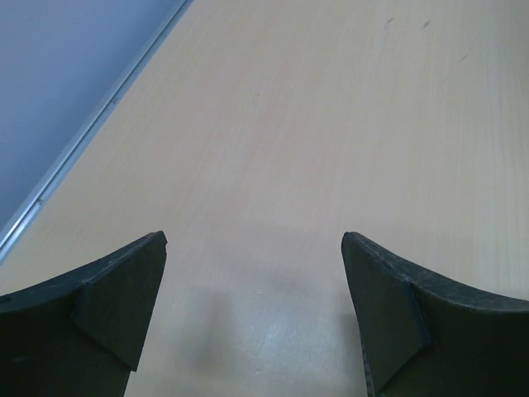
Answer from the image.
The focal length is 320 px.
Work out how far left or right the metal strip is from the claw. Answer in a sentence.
Measured left/right from the fingertips, the metal strip sits 20.1 cm left.
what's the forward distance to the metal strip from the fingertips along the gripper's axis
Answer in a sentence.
Depth-wise, along the approach, the metal strip lies in front of the fingers by 6.2 cm.
